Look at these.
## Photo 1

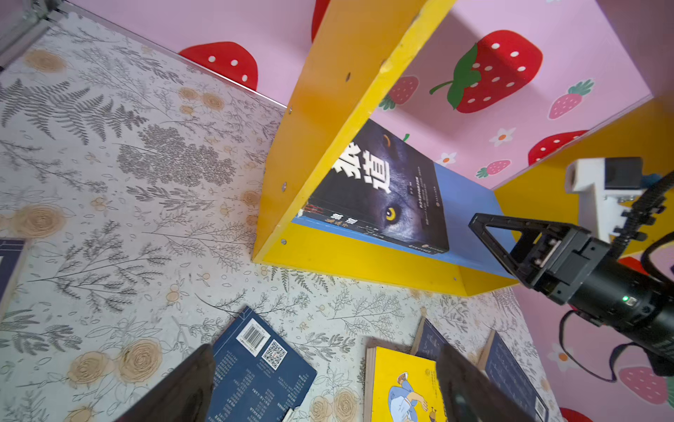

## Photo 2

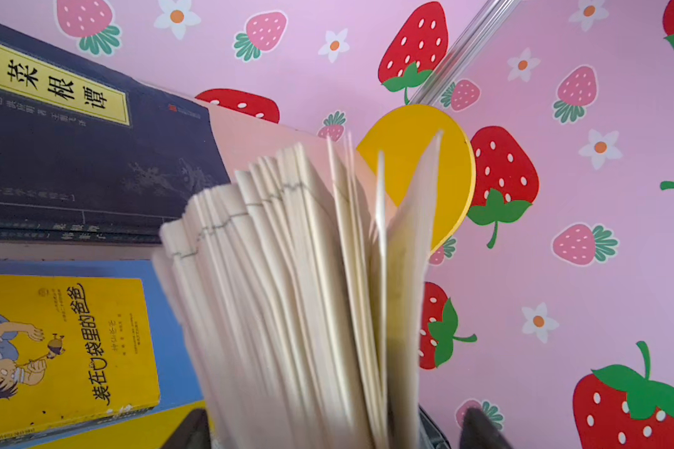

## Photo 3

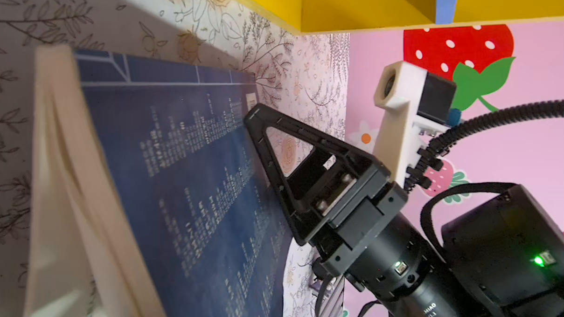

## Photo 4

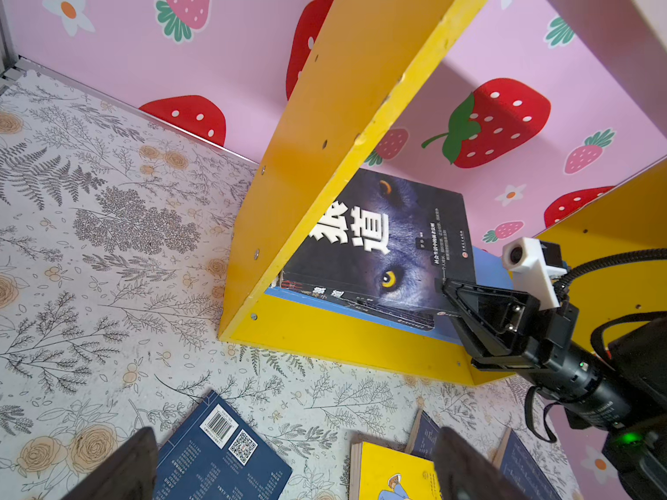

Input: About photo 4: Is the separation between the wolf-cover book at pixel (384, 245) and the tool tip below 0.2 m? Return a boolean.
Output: False
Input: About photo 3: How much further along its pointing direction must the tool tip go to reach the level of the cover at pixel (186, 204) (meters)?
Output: 0.026
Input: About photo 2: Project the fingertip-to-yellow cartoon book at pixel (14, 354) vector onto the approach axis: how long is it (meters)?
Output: 0.228
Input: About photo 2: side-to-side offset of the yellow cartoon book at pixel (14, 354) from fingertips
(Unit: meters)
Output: 0.298 left
